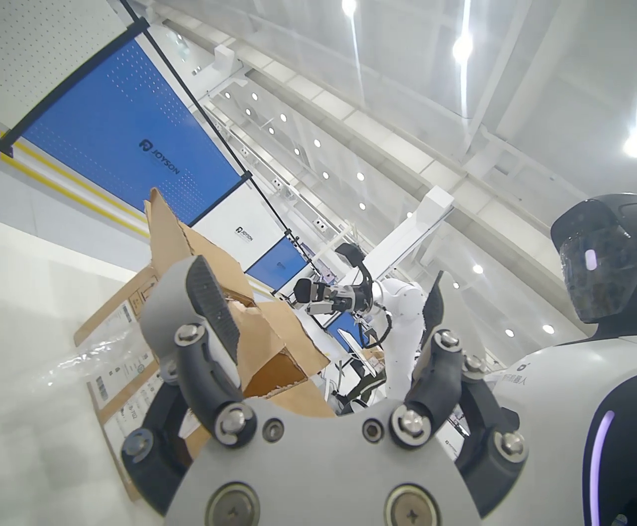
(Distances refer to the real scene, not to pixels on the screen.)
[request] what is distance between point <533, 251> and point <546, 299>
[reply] Approx. 4.9 ft.
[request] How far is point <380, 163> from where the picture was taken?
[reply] Approx. 19.6 ft.
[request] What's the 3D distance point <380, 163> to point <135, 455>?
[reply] Approx. 21.7 ft.
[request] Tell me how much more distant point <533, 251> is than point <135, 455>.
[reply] Approx. 13.6 ft.
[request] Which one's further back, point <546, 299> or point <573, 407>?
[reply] Point <546, 299>.
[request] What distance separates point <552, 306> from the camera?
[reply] Approx. 15.7 ft.
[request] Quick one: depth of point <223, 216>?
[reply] Approx. 9.0 ft.
